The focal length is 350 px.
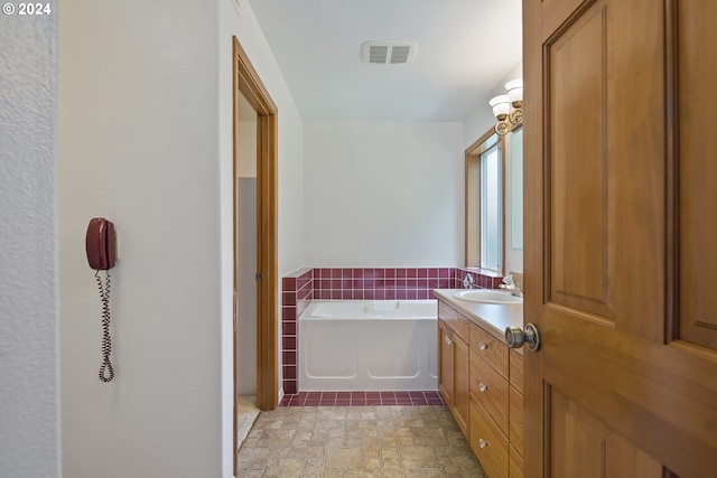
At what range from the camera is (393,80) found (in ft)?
8.93

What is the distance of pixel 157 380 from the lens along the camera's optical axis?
147cm

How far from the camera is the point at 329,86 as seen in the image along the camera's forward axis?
285 cm

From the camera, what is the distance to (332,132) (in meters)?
3.75

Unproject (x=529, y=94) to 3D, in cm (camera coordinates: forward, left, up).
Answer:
(92, -45, 38)

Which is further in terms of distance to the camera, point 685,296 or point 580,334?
point 580,334

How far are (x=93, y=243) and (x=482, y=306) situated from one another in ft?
6.28

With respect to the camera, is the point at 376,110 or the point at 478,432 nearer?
the point at 478,432

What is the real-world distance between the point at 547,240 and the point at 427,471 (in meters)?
1.61

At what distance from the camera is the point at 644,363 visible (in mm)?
557

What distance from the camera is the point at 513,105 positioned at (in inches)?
85.2

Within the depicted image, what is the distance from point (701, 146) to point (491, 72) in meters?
2.47

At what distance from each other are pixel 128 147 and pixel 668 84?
173cm

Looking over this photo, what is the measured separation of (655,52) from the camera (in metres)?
0.54

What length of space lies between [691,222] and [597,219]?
0.18 meters

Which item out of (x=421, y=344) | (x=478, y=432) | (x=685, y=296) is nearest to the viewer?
(x=685, y=296)

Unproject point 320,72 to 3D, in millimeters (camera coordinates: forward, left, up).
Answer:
(2607, 279, 1243)

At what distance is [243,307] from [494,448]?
1.94m

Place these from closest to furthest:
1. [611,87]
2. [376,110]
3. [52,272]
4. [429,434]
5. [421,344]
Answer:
[52,272] < [611,87] < [429,434] < [421,344] < [376,110]

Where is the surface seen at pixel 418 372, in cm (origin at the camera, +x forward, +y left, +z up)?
(286, -49, -109)

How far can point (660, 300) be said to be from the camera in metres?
0.53

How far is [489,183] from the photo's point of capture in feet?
11.5

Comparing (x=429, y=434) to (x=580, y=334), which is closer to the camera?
(x=580, y=334)
